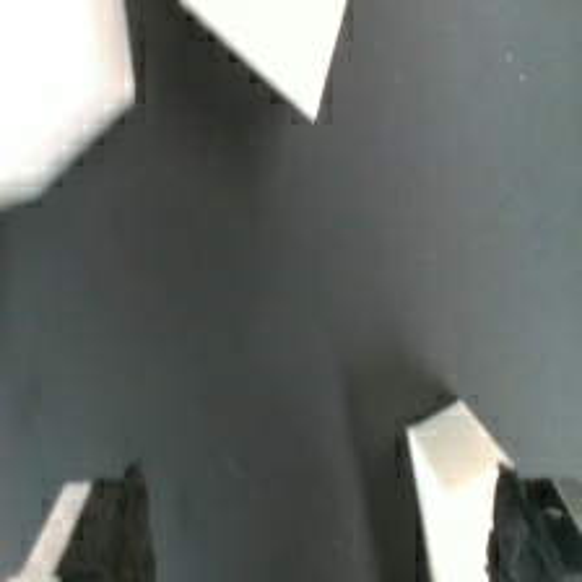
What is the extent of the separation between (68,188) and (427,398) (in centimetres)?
12.7

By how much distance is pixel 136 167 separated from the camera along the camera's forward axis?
132mm

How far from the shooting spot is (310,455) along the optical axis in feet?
0.483

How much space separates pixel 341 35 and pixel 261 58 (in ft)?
0.143

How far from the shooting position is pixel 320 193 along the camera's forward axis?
13.7 cm

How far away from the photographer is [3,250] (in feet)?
0.433

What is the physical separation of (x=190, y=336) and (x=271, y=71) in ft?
0.208

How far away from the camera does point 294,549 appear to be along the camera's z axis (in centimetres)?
15.0

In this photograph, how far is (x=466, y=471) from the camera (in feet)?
0.422

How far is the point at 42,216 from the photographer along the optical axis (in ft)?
0.432

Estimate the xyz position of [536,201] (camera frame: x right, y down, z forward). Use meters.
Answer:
(0.084, -0.017, 0.144)

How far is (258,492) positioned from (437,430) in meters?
0.065

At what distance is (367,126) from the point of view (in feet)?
0.447

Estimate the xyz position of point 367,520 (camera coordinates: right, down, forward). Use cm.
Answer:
(2.7, 4.9, 15.1)

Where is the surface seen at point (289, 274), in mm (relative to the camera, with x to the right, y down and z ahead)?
(-2, -2, 140)

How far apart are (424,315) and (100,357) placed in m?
0.111

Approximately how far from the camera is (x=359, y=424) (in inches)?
5.80

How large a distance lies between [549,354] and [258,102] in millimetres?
116
